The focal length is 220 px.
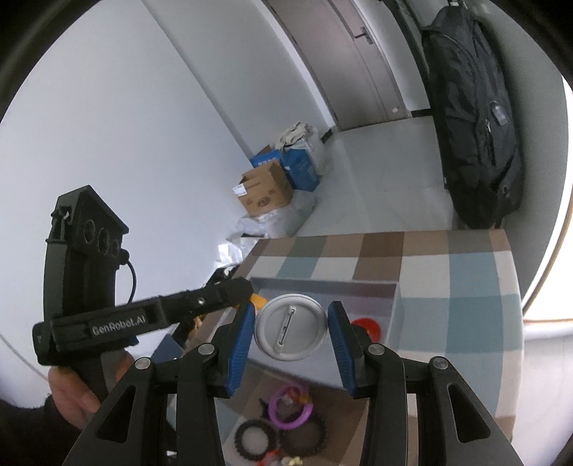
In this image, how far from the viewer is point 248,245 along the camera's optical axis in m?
1.16

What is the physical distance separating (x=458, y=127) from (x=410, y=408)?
0.40 m

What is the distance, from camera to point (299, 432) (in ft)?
0.53

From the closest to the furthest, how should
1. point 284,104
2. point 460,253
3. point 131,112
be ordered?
point 460,253 → point 131,112 → point 284,104

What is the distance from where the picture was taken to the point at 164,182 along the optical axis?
924mm

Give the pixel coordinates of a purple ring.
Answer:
(288, 402)

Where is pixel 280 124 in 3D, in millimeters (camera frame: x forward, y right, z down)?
(1602, -98, -1025)

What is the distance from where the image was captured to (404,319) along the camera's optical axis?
0.20m

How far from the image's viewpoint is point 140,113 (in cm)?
75.2

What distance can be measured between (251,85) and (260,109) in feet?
0.73

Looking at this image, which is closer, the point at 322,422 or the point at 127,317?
the point at 127,317

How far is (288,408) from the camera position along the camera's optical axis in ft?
0.61

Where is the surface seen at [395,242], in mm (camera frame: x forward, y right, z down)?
(283, 142, -9)

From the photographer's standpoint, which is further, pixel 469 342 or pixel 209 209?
pixel 209 209

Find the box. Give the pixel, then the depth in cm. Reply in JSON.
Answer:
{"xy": [322, 285], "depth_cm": 22.1}

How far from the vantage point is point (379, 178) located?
121.2 centimetres

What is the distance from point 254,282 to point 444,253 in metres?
0.24

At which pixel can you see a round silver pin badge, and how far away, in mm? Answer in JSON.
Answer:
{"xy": [291, 330], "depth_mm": 114}

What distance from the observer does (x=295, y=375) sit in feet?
0.51

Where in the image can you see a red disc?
(369,328)

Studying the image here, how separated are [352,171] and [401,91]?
4.024 ft
